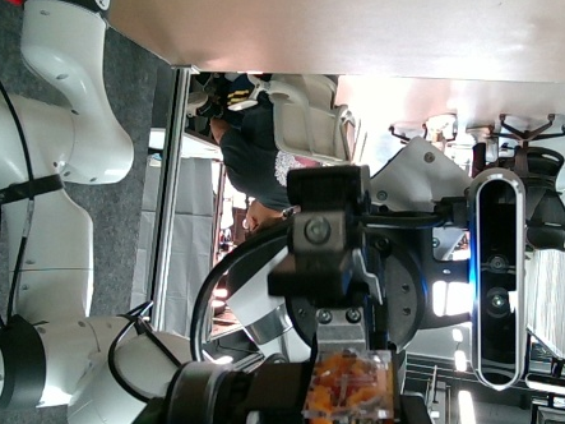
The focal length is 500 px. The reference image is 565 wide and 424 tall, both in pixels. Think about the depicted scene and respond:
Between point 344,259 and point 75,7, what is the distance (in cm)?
72.1

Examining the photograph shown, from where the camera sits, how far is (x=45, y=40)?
71.3cm

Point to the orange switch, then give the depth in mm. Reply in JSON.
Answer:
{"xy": [346, 409], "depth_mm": 129}

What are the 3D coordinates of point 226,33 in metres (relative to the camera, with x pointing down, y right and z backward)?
(-0.408, -0.127, -1.158)

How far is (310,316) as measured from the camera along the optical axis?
0.651 ft

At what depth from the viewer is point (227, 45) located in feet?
4.036

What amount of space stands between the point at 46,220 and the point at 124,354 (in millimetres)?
190

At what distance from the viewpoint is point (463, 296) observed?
232mm

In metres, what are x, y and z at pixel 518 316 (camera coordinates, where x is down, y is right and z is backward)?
(0.045, 0.103, -0.206)

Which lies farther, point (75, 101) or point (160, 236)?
point (160, 236)

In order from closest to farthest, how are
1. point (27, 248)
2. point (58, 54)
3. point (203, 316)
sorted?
point (203, 316) → point (27, 248) → point (58, 54)

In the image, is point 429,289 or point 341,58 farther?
point 341,58

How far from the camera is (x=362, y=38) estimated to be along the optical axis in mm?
1107

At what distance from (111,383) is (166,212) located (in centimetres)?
88.5

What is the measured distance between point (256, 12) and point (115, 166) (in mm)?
461

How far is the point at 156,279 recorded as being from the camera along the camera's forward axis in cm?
137.7

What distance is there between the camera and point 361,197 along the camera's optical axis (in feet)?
0.544

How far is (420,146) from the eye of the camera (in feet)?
0.926
